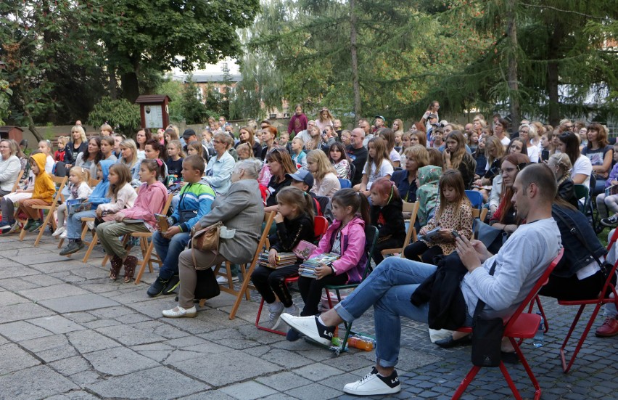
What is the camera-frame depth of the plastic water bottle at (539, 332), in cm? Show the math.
Edge pixels: (539, 312), (534, 347)
True span parallel to the image plane ≈ 28.0 cm
Span in the image = √((539 − 534)² + (347 − 312)²) = 35 px
Focal length ≈ 650 px
Distance from the camera = focal length × true span ÷ span in the image = 650 × 28.0 ÷ 35 = 520.0 cm
